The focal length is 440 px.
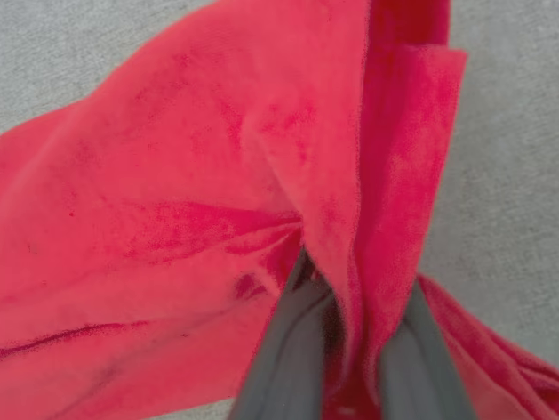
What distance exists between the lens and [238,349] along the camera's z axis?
17.5cm

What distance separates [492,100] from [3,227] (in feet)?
0.666

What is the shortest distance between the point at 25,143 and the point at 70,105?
0.024 m

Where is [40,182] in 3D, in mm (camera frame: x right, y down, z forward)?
(-92, -11, 182)

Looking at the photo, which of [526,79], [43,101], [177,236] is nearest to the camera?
[526,79]

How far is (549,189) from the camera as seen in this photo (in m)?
0.141

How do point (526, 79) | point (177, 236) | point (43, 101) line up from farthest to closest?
point (43, 101), point (177, 236), point (526, 79)

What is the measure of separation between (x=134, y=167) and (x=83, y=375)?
9.6 centimetres

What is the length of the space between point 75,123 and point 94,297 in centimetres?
6.9

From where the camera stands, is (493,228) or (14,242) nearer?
(493,228)

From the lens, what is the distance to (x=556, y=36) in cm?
14.1

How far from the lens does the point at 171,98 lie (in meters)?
0.157

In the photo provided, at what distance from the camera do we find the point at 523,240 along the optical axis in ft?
0.474

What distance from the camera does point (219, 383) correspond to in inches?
7.15

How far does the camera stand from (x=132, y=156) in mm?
167

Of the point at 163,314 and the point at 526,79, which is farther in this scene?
the point at 163,314

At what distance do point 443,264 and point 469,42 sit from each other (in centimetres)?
8.4

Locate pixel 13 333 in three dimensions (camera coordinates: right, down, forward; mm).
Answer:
(-115, 54, 207)

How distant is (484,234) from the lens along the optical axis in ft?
0.488

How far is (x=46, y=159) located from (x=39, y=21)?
9.3cm

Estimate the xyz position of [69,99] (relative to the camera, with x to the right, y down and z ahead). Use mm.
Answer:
(-96, -52, 214)

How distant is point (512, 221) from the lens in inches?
5.73

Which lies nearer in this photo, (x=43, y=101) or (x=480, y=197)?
(x=480, y=197)
